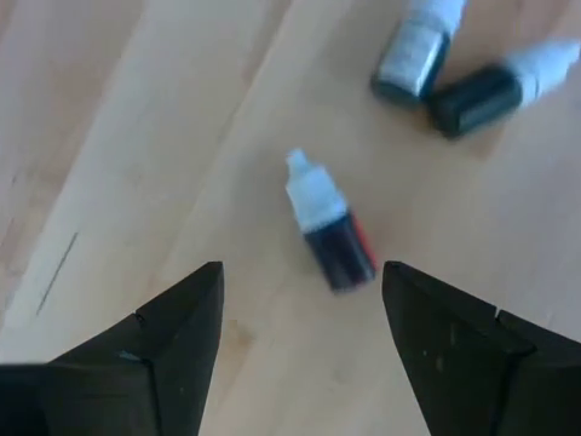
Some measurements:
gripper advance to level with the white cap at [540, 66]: 3.6 centimetres
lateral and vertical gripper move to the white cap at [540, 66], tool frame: right by 7.4 centimetres and up by 5.7 centimetres
